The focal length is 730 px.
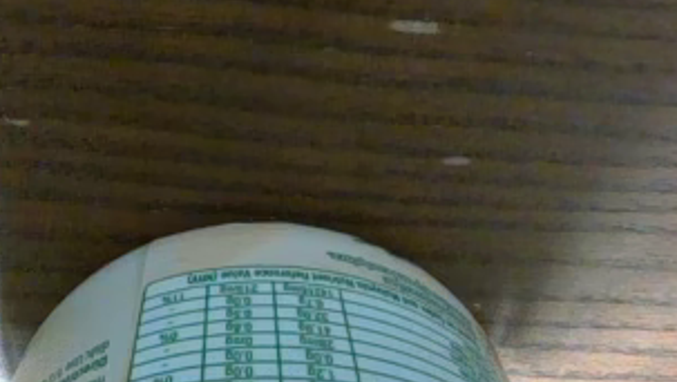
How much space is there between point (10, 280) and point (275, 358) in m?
0.04

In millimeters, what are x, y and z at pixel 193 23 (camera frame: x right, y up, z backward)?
(-15, 18, -76)

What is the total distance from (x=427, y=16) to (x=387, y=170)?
0.062 ft

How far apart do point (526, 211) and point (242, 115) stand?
0.126ft

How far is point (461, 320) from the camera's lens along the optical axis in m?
0.09

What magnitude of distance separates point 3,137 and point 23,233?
0.53 inches

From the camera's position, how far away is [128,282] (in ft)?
0.27

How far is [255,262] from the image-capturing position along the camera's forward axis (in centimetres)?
8.1

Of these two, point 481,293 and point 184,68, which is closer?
point 184,68

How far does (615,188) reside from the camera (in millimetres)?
95

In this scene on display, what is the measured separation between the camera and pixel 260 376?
0.07 metres

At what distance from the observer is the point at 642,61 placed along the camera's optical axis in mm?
86

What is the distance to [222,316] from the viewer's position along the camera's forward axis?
0.07 m

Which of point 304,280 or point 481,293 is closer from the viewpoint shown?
point 304,280

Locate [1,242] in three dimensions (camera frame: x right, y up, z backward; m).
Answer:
(-0.042, -0.006, -0.086)

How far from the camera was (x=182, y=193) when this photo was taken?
0.283 ft

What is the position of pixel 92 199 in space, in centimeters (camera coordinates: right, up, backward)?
(-3.0, -0.1, -8.5)

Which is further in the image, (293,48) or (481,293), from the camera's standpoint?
(481,293)

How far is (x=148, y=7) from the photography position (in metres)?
0.07

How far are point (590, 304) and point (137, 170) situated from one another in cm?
6.5

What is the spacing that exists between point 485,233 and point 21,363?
64 millimetres
